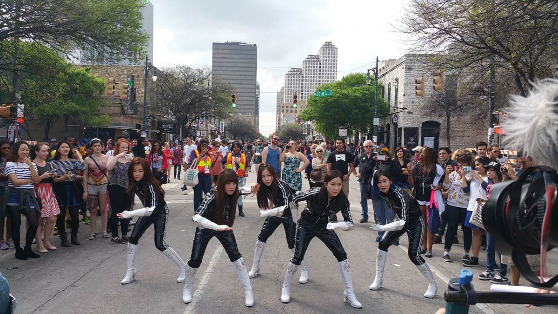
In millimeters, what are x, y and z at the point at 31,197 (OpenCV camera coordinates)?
(-3907, 631, 6273)

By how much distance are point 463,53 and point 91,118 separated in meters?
33.8

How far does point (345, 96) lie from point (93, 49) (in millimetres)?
32221

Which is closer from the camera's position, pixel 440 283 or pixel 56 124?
pixel 440 283

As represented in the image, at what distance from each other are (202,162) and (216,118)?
38.8 metres

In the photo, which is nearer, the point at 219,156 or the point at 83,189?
the point at 83,189

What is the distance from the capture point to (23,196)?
6.19 meters

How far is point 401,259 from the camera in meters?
6.50

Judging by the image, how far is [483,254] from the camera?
275 inches

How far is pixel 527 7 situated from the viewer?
856cm

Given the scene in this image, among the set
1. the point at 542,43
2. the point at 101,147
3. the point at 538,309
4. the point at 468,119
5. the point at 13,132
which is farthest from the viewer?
the point at 468,119

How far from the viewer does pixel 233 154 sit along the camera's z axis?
11094 mm

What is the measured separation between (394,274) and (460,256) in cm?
182

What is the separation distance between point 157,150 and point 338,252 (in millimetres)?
6728

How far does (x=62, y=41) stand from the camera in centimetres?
1305

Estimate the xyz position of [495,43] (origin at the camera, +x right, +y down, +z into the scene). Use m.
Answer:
(6.18, -3.23, 11.36)

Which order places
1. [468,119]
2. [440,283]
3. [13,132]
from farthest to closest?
[468,119] → [13,132] → [440,283]

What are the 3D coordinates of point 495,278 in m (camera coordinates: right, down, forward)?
(2.97, 1.67, 5.45)

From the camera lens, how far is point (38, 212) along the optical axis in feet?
20.7

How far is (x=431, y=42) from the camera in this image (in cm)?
1195

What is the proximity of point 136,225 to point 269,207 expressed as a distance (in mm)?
1809

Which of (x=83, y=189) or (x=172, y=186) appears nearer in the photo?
(x=83, y=189)

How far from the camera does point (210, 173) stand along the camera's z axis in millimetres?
9375
